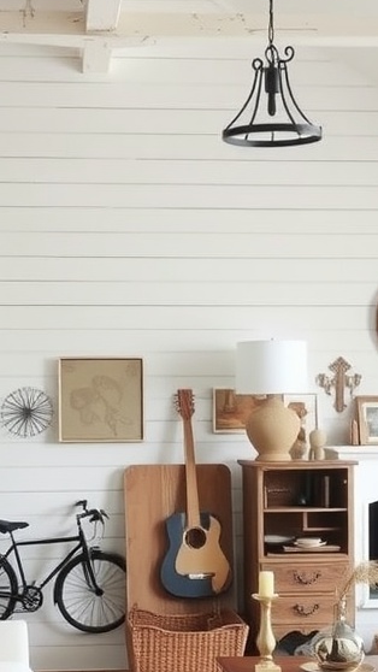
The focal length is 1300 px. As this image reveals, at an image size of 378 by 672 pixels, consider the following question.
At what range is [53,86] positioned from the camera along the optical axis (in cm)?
725

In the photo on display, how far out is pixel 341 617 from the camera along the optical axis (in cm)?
481

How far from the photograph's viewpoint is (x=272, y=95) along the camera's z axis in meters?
4.41

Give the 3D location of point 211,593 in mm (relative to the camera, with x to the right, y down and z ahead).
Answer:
(123, 1400, 7033)

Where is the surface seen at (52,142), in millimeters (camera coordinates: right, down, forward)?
(-748, -1053, 7228)

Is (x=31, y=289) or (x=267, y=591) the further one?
(x=31, y=289)

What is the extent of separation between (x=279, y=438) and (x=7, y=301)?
1.66 metres

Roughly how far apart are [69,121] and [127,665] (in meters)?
3.01

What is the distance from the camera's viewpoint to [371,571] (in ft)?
17.5

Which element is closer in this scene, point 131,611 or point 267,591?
point 267,591

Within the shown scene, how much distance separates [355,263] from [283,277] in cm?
42

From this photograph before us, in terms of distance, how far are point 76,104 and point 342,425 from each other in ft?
7.56

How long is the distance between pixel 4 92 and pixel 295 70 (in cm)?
162

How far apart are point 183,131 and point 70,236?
0.86 meters

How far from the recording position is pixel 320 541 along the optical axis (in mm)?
6820

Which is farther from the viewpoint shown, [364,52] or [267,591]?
[364,52]

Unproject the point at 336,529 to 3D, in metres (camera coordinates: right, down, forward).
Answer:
(0.78, 1.03, 6.88)

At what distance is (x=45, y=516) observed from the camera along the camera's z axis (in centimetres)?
709

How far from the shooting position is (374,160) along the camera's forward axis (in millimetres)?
7413

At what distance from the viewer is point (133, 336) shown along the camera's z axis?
7.20 meters

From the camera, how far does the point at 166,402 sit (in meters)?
7.22
